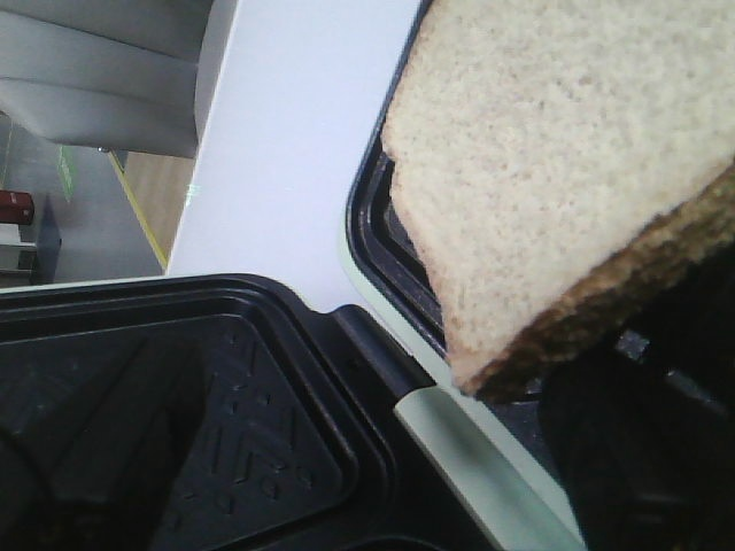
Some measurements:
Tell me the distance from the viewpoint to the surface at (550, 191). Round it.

13 centimeters

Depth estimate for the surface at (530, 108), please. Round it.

14 centimeters

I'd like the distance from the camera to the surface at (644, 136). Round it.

11 centimeters

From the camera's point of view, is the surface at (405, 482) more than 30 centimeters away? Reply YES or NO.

NO

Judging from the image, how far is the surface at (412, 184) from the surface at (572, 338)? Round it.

7 centimeters

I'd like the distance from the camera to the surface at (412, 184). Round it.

17 centimeters

